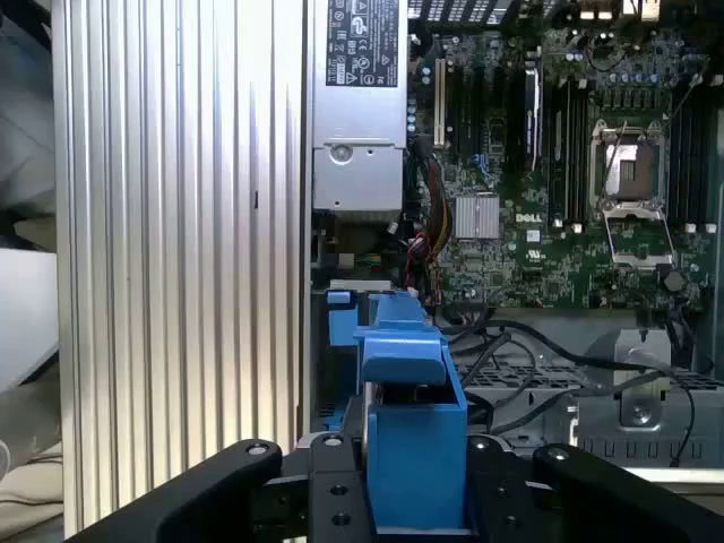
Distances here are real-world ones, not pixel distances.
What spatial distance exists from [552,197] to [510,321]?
0.134m

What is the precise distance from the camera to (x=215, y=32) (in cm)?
47.5

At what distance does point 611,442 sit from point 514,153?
11.16 inches

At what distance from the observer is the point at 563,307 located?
0.466m

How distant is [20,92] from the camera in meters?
0.589

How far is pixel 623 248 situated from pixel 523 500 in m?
0.450

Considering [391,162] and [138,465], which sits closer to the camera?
[391,162]

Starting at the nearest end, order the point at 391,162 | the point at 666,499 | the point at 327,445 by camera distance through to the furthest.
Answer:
the point at 666,499 → the point at 327,445 → the point at 391,162

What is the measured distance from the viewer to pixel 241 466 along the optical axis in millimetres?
98

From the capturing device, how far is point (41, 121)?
0.593 metres

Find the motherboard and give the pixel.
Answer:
[532, 170]

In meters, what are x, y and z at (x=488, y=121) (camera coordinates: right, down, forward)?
(0.129, -0.158, 0.453)

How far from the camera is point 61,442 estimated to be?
0.488 m

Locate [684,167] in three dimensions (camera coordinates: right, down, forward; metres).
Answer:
(0.329, -0.112, 0.450)

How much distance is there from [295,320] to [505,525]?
1.352 ft

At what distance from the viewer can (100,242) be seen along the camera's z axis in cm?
48.1

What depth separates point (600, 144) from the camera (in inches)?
17.88

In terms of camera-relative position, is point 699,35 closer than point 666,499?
No
